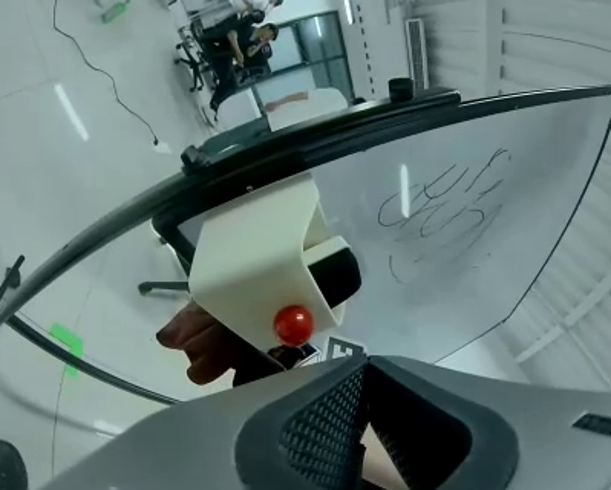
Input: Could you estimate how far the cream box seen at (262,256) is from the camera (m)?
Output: The depth is 0.159 metres.
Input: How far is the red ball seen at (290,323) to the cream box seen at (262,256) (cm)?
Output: Approximately 5.5 centimetres.
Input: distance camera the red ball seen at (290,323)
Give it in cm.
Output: Around 17.3 centimetres.
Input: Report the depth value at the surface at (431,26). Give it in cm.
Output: Somewhere near 170.8 centimetres.
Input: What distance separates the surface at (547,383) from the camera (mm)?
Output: About 1799 millimetres from the camera.
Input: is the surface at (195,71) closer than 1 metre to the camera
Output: No
